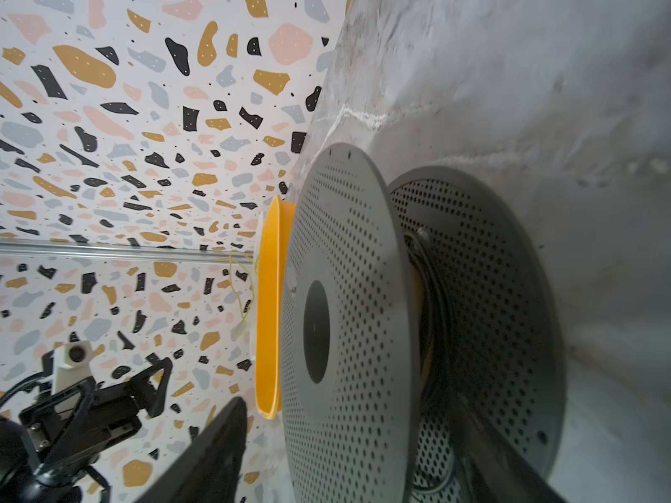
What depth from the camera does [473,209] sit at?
0.457 feet

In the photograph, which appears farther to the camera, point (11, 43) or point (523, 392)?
point (11, 43)

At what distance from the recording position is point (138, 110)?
48.3cm

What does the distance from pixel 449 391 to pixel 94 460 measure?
0.460m

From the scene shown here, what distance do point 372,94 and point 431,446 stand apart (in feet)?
0.866

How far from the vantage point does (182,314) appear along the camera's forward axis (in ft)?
2.902

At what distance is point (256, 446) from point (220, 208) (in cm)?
63.4

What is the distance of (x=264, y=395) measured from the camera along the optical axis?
38.1 centimetres

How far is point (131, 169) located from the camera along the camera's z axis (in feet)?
1.975

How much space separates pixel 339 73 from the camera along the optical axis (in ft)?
1.180

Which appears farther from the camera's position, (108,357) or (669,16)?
(108,357)

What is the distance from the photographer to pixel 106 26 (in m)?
0.374

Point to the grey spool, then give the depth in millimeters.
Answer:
(344,304), 123 millimeters

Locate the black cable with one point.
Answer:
(432, 340)

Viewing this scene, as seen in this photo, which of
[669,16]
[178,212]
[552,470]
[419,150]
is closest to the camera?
[669,16]

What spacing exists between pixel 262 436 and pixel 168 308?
45.0 cm

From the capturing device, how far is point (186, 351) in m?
0.855

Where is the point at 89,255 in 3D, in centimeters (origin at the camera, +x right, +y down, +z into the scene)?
(-70.7, 1.1, 84.6)

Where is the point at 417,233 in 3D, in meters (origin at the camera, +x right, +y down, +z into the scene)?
(0.053, -0.011, 0.179)
